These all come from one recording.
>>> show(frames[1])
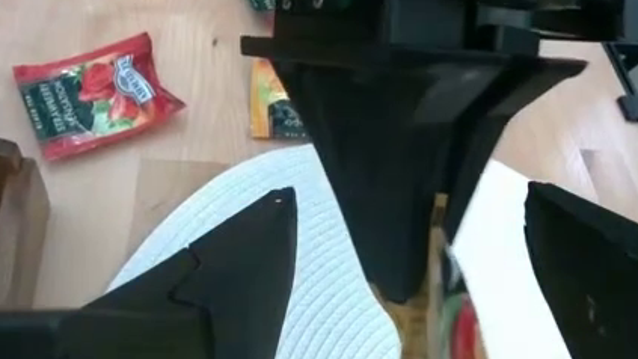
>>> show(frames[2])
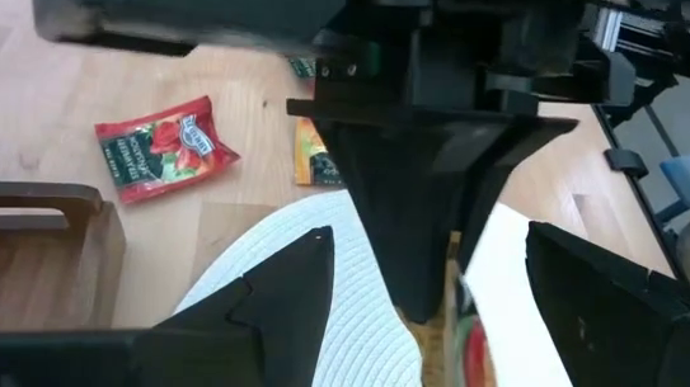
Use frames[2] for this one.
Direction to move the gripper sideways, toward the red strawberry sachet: left.
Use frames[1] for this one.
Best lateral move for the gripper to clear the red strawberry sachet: right.
